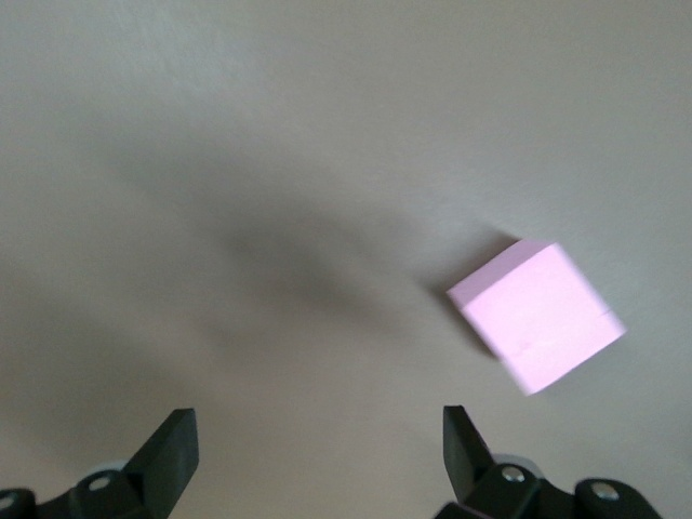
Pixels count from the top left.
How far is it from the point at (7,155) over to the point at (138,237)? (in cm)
About 12.2cm apart.
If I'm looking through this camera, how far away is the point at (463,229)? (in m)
Maybe 0.284m.
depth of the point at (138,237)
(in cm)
30.9cm.
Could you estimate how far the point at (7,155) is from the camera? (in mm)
It's about 315mm away.
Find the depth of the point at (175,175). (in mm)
Somewhere near 302mm.
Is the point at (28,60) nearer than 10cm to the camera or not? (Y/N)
N.
